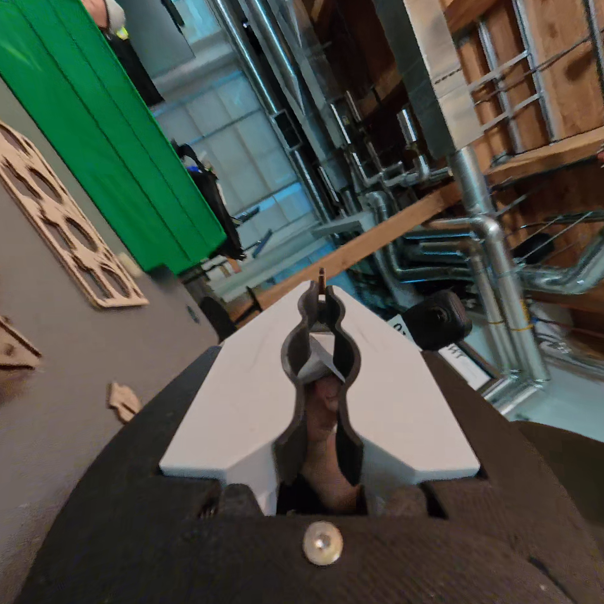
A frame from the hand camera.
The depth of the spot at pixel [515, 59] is 94.9 in.
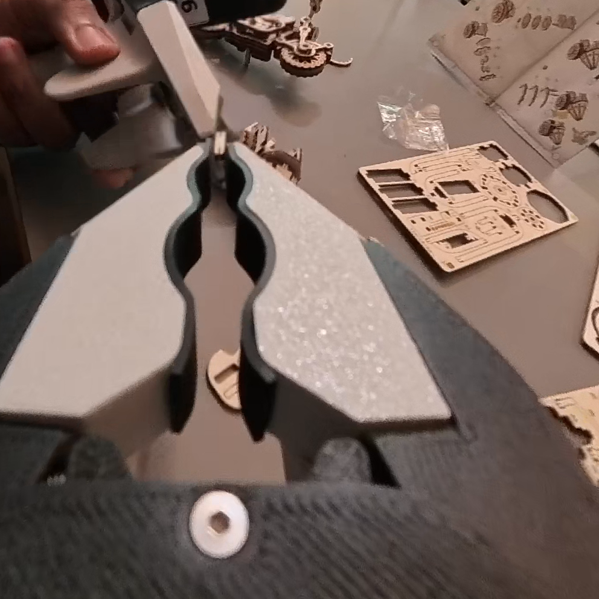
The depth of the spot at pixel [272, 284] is 3.4 in.
